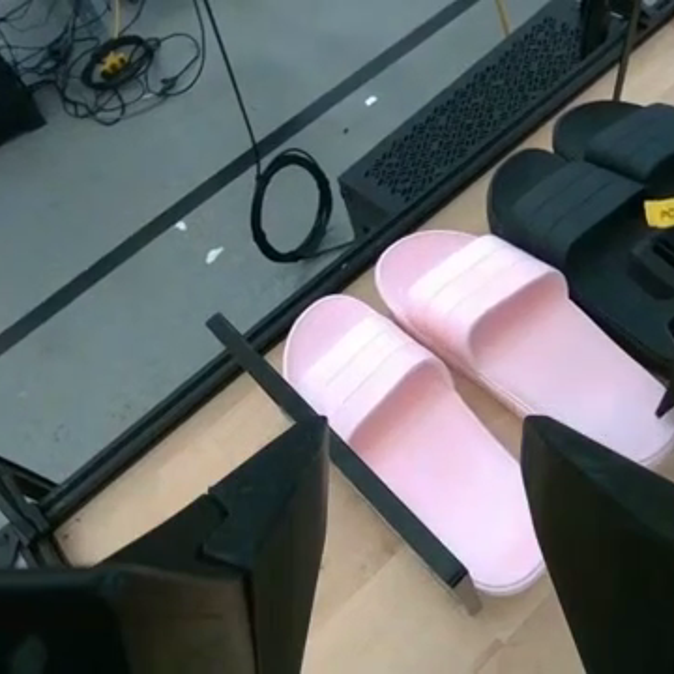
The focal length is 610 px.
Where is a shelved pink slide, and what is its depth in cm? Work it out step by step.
Location: (474, 296)
Edge pixels: (495, 394), (568, 294)
Span in pixels = sqrt((568 - 495)**2 + (394 - 294)**2) = 124 px
True span ~ 9.2 cm
Distance from the camera = focal length * true span / span in pixels = 610 * 9.2 / 124 = 45.3 cm
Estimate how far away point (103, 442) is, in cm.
148.5
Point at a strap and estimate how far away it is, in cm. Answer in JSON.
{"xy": [661, 137], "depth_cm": 46.8}
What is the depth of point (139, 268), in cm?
174.7
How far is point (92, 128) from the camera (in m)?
2.10
